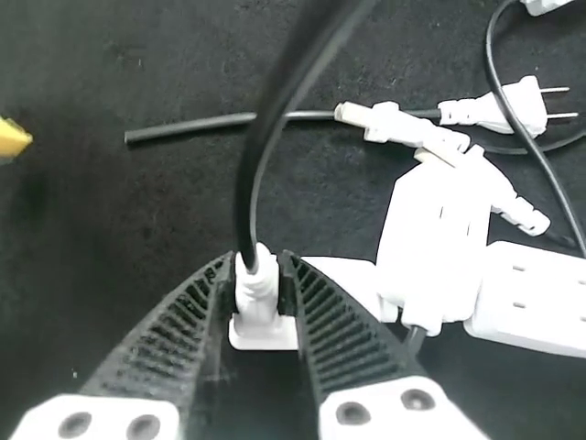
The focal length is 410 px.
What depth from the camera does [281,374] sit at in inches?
5.64

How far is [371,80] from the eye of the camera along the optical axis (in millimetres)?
181

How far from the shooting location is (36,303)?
0.149 metres

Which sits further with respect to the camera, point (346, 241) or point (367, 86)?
point (367, 86)

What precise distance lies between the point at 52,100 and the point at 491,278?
18.3 cm

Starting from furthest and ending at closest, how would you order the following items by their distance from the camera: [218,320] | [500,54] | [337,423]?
[500,54], [218,320], [337,423]

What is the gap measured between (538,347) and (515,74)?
0.382ft

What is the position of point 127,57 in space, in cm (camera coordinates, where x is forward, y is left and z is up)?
(18.2, 7.0, 6.8)

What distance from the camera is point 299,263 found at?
125 mm

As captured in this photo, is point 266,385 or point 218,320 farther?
point 266,385

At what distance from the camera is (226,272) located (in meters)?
0.118

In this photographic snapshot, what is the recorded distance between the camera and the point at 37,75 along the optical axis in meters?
0.178

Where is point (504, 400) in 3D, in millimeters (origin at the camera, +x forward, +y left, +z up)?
(143, -74, -63)

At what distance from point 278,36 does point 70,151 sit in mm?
101

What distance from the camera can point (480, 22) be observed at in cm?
19.3

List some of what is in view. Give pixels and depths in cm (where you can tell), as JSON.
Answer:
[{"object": "white plug", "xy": [258, 321], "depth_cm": 12.5}, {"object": "loose two-prong plug", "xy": [513, 103], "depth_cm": 17.1}, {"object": "white outlet strip", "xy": [536, 313], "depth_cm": 13.6}, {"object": "black cord", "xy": [276, 120]}]

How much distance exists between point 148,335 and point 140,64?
131 mm

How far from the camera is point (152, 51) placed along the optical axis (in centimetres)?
18.3
